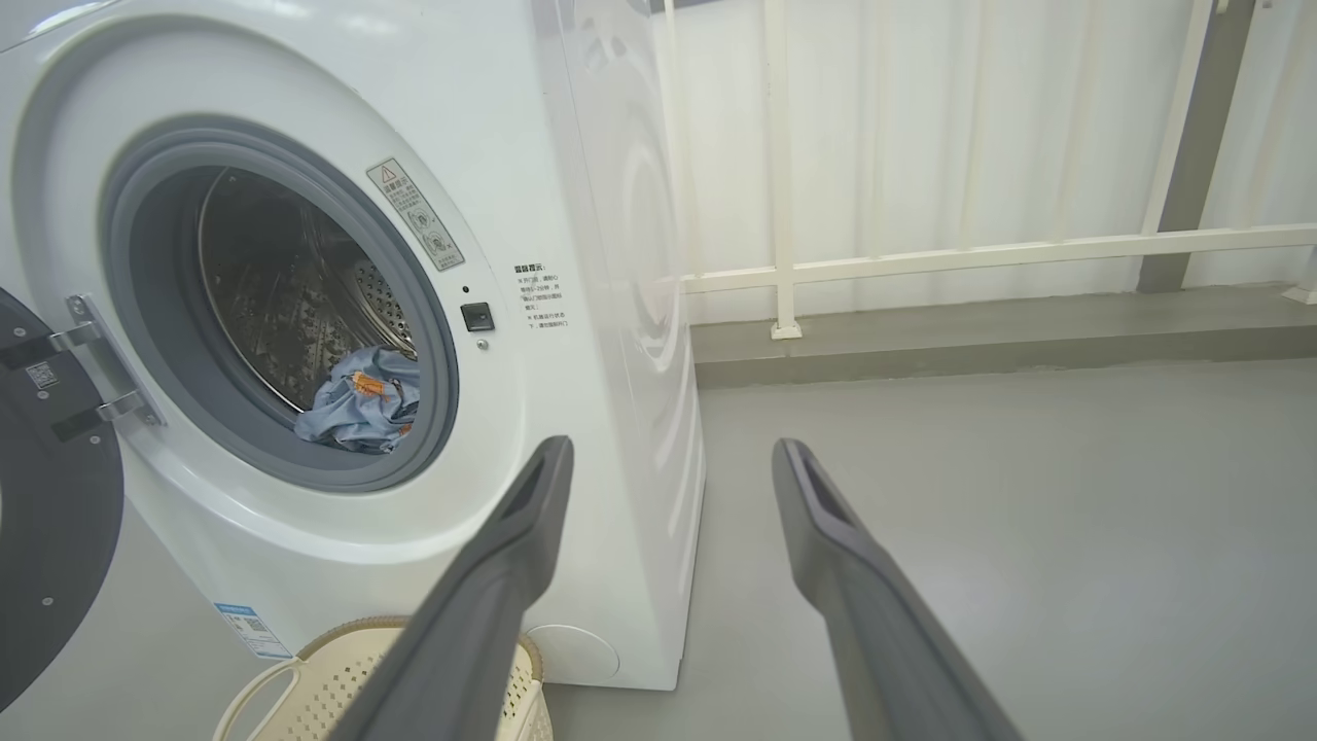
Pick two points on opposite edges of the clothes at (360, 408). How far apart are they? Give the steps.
Physical size ≈ 11.4 cm
Endpoints: (342, 447), (390, 350)
Size in pixels = √((390 − 342)² + (447 − 350)²) = 108 px
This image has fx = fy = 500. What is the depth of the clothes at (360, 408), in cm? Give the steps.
Depth = focal length × physical size ÷ size in pixels = 500 × 11.4 ÷ 108 = 52.8 cm
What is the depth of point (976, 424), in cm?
96.1
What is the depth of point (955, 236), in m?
1.165
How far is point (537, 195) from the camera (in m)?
0.321
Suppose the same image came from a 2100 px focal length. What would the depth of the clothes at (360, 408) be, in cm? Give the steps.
Depth = focal length × physical size ÷ size in pixels = 2100 × 11.4 ÷ 108 = 221.7 cm
